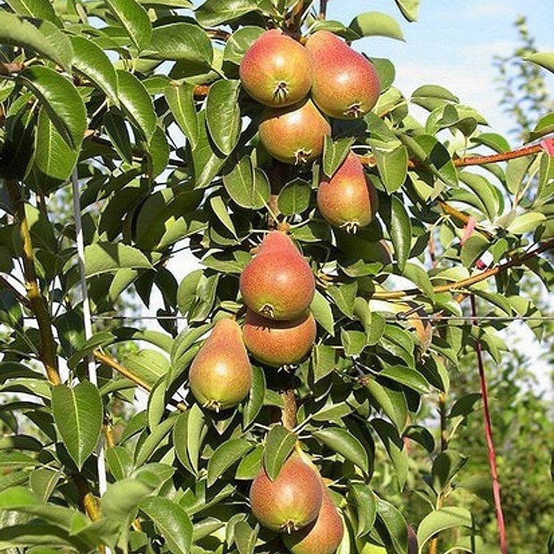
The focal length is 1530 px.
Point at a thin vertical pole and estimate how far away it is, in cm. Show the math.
Pixel: (88, 323)
Edge pixels: (74, 170), (107, 552)
Apparent span = sqrt((107 - 74)**2 + (552 - 170)**2) = 383 px
Actual span ~ 39.8 cm
Depth = focal length * actual span / apparent span = 1530 * 39.8 / 383 = 159.0 cm
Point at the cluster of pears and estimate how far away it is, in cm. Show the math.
Pixel: (310, 108)
Edge pixels: (277, 29), (359, 227)
Apparent span = sqrt((359 - 277)**2 + (227 - 29)**2) = 214 px
Actual span ~ 22.7 cm
Depth = focal length * actual span / apparent span = 1530 * 22.7 / 214 = 162.3 cm
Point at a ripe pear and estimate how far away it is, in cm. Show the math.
Pixel: (221, 368)
Edge pixels: (215, 410), (229, 319)
Apparent span = sqrt((229 - 215)**2 + (410 - 319)**2) = 92 px
Actual span ~ 9.7 cm
Depth = focal length * actual span / apparent span = 1530 * 9.7 / 92 = 161.3 cm
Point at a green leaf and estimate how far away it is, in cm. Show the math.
Pixel: (78, 418)
Edge pixels: (75, 386), (82, 467)
Apparent span = sqrt((82 - 75)**2 + (467 - 386)**2) = 81 px
Actual span ~ 8.1 cm
Depth = focal length * actual span / apparent span = 1530 * 8.1 / 81 = 153.0 cm
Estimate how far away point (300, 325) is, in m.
1.64
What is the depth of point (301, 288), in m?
1.59
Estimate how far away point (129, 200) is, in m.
1.79
